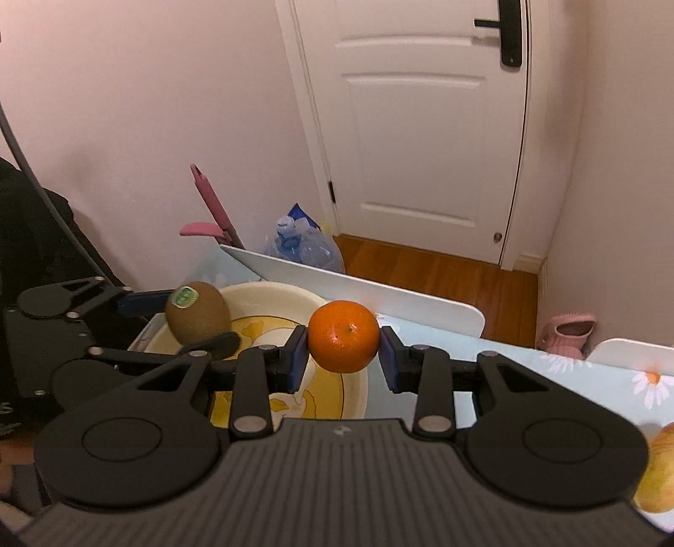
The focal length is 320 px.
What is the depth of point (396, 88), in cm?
93.6
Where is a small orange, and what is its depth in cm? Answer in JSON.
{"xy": [342, 327], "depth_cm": 13.1}
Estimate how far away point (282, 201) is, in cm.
119.1
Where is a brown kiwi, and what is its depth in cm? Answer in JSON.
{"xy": [197, 312], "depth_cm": 20.1}
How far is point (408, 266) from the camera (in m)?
1.356
